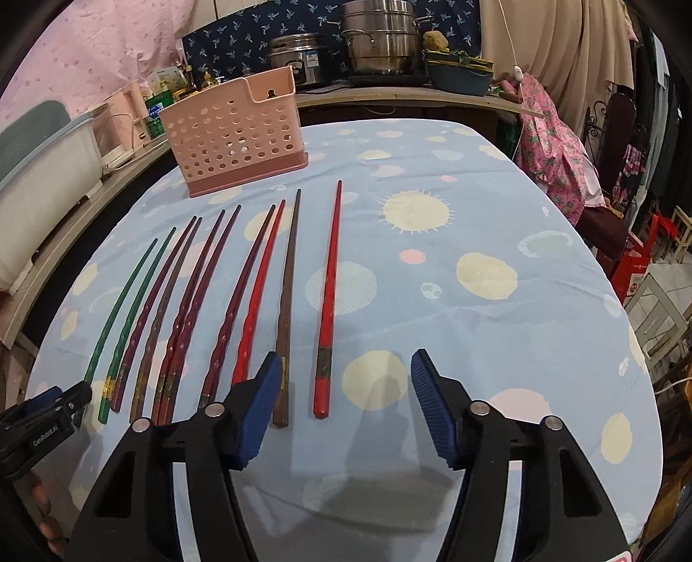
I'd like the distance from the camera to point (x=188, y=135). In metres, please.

It's about 0.262 metres away.

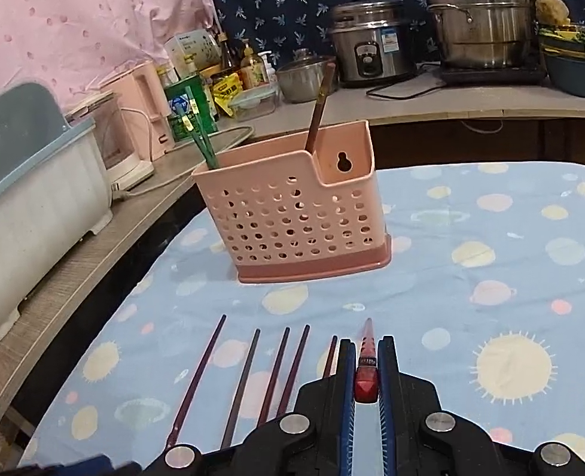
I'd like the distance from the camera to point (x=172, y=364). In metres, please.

It's about 0.366 metres away.

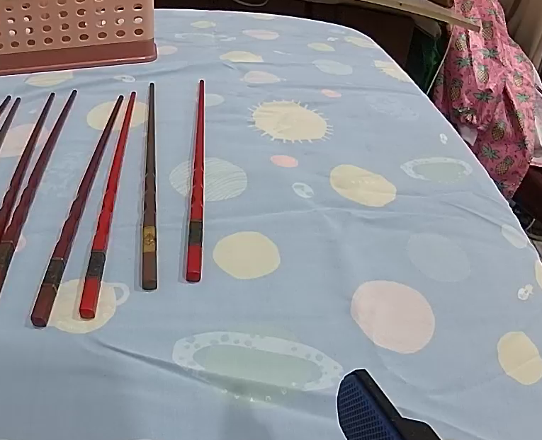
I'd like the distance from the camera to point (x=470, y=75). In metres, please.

It's about 0.967 metres away.

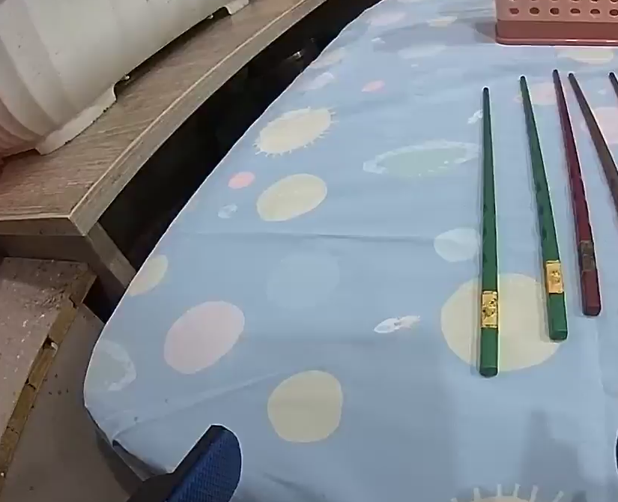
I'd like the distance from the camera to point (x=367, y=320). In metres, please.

It's about 0.209 metres away.

